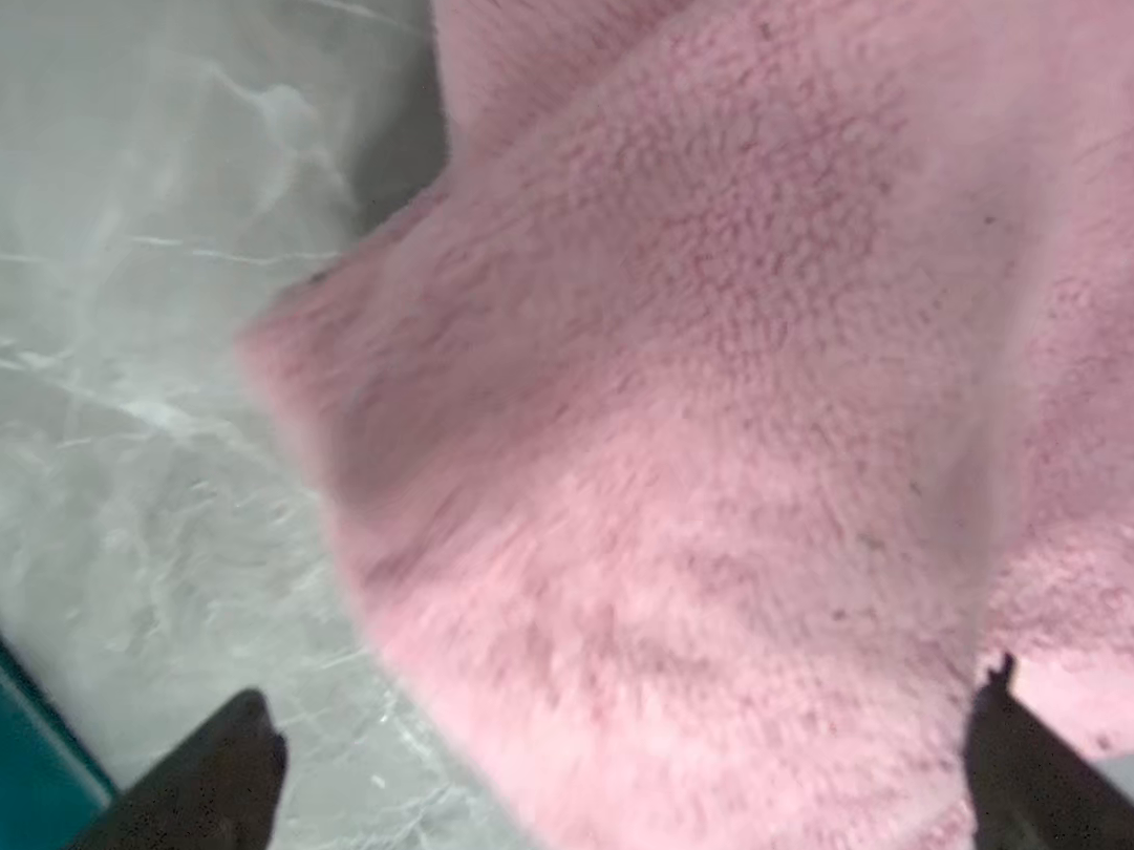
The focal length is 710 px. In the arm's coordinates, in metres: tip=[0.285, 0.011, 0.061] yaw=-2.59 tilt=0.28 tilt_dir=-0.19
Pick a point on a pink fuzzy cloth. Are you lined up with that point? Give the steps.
Pink fuzzy cloth: at (1075, 323)
Spot straight below the gripper: (617, 629)
Error right in the picture ≈ 0.070 m
Error up in the picture ≈ 0.045 m
Picture right, in the arm's axes = (cos(yaw), sin(yaw)) = (cos(-2.59), sin(-2.59)) = (-0.852, -0.524)
Picture up, in the arm's axes = (-sin(yaw), cos(yaw)) = (0.524, -0.852)
Move = error right * picture right + error up * picture up = 0.070 * (-0.852, -0.524) + 0.045 * (0.524, -0.852) = (-0.036, -0.075) m
Goal = tip + move = (0.285, 0.011) + (-0.036, -0.075) = (0.249, -0.064) m
Distance to move = sqrt((-0.036)^2 + (-0.075)^2) = 0.083 m
Lined up (within 0.02 m)? 0.083 >= 0.02, so no
